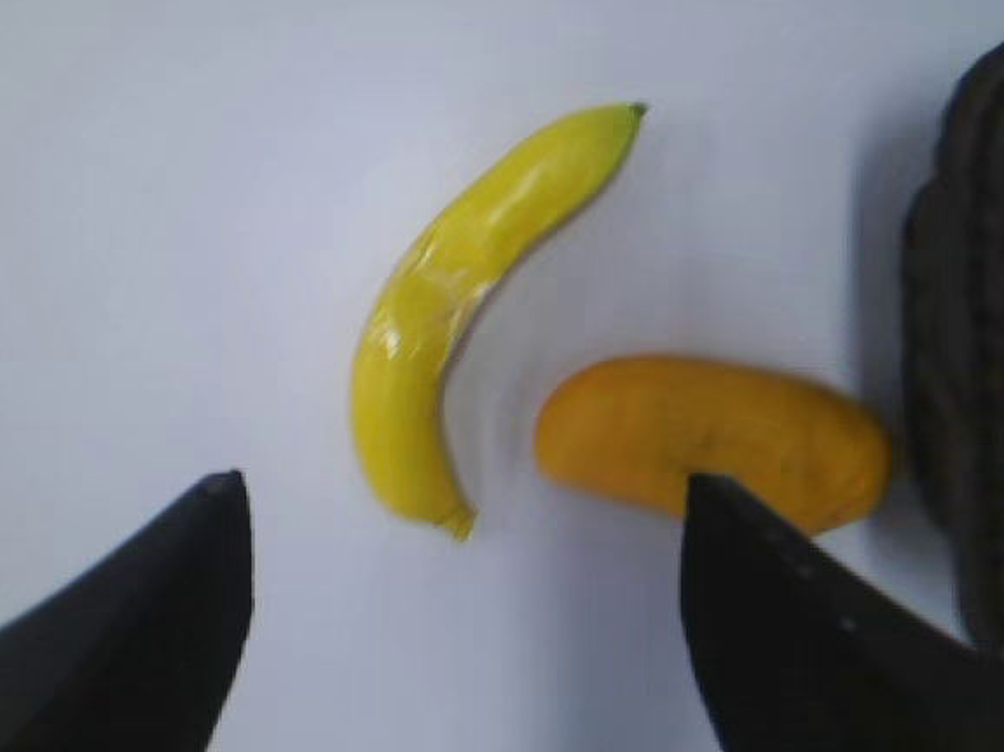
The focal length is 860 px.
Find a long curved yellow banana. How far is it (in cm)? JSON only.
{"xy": [456, 307], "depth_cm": 30.4}
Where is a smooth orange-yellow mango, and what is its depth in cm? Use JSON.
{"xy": [708, 438], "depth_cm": 30.1}
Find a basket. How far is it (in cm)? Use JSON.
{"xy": [955, 351], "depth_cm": 27.9}
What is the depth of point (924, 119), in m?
0.332
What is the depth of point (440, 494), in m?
0.309
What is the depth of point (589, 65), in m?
0.330
